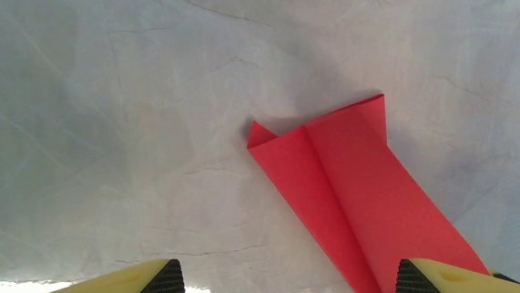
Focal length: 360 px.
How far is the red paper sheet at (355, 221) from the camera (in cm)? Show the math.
Real size ≈ 5.3 cm
Edge pixels: (321, 247), (413, 178)
Size in the image = √((413 − 321)² + (247 − 178)²) = 115 px
Depth = focal length × real size / size in the image = 360 × 5.3 / 115 = 16.6 cm
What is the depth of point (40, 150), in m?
0.101
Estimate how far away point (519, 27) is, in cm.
25.2
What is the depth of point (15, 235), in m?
0.102
